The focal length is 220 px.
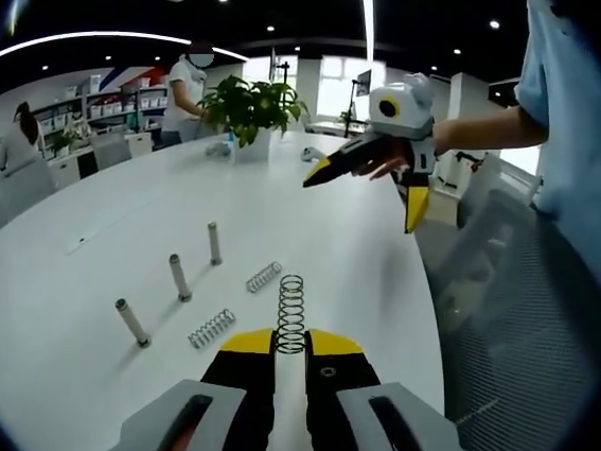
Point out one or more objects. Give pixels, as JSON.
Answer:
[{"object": "spring", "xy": [290, 311]}]

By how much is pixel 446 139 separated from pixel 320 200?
307 mm

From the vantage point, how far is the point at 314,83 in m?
4.896

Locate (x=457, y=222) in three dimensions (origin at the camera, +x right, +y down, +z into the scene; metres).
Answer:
(0.922, -0.020, 1.080)

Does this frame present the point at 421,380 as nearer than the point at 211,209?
Yes

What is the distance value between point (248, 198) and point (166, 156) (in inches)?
27.34

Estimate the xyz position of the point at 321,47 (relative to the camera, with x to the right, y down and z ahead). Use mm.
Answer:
(572, -4528, 4350)

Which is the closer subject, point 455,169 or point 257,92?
point 257,92

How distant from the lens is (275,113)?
71.7cm

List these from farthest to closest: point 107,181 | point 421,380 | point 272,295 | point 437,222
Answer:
point 437,222, point 107,181, point 272,295, point 421,380

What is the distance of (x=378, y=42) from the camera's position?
334.0 centimetres

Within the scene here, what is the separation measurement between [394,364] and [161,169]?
2.787 feet

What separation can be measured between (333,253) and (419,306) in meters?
0.146

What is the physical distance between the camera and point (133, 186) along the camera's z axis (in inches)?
20.56

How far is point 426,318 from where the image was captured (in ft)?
0.718

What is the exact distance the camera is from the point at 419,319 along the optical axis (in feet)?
0.717

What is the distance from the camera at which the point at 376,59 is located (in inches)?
161.96

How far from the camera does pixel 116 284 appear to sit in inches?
8.38
